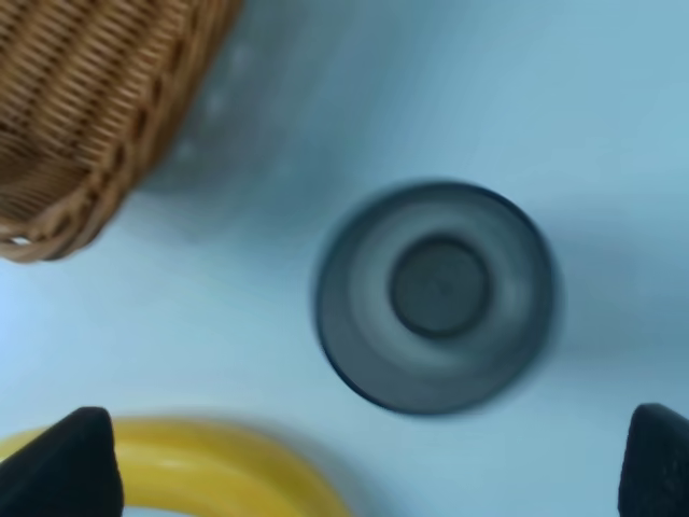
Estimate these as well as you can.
After a 9 cm push forward along its pointing axis, is the end effector still shy of the basket seen at (101,75)?
Yes

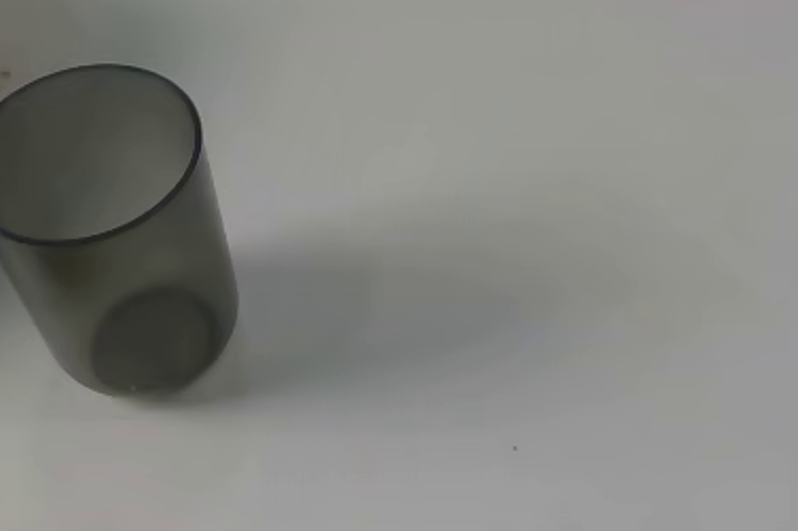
After a 50 cm push forward along its pointing axis, is the end effector still shy of the cup seen at (83,172)?
No

